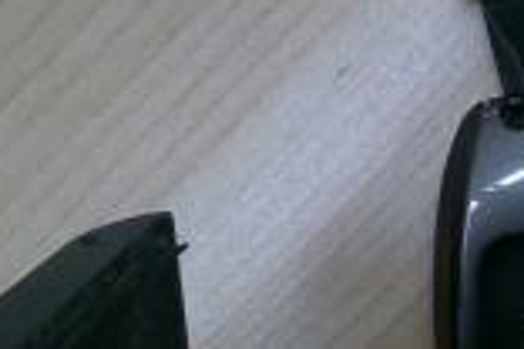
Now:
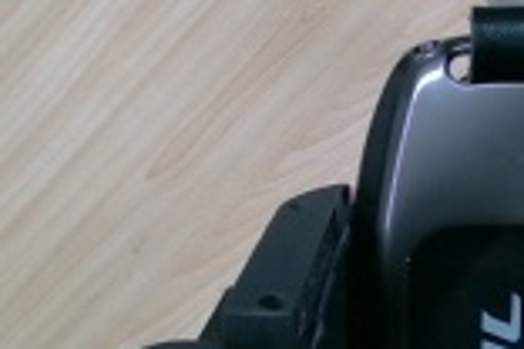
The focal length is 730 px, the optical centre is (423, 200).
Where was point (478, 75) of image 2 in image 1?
moved
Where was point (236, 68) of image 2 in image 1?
out of view
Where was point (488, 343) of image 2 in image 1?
moved
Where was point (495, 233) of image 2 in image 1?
moved
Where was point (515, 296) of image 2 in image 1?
moved
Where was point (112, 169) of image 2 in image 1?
out of view
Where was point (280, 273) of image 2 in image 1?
on the gripper
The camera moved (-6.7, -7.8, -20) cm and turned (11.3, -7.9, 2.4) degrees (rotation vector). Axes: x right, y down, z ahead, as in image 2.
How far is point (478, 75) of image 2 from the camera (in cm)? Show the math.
Match in image 1: it moved, so can't triangulate
Estimated depth: about 10.3 cm
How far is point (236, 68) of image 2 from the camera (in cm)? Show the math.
Match in image 1: out of view, so can't triangulate
Estimated depth: about 41.1 cm
